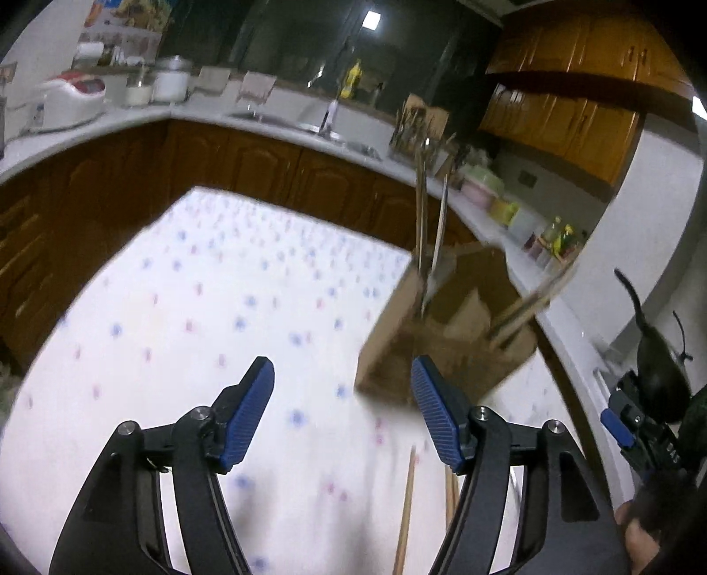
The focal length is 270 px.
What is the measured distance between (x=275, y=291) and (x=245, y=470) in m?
0.225

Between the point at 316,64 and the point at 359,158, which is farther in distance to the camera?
the point at 316,64

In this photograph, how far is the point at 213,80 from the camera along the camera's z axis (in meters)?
1.210

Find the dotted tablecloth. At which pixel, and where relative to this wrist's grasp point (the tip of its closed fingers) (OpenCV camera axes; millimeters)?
(199, 287), offset (-170, -39, 168)

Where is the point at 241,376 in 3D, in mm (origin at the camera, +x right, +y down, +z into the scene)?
(-95, 81, 238)

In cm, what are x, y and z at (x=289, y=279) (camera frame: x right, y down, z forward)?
(-7.2, -1.5, 37.5)

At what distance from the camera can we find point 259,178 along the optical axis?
116.1 cm

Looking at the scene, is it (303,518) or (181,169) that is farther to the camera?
(181,169)

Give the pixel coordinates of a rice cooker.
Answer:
(71, 94)

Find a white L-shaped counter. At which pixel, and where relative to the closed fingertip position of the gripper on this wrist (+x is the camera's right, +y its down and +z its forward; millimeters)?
(214,116), offset (-587, -843, 844)

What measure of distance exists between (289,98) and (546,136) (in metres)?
1.456

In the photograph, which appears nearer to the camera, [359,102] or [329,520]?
[329,520]

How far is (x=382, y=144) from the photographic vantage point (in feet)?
5.008

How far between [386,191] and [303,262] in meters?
0.932

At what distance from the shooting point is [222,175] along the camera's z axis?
1.137 m

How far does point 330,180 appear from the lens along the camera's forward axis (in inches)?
46.26

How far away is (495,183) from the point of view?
4.630 feet

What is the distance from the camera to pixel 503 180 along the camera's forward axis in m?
1.541

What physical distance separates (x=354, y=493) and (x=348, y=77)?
1.794 m

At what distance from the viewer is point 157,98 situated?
3.149ft

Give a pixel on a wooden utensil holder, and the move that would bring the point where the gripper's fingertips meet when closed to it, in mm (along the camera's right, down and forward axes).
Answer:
(398, 354), offset (51, 22, 104)
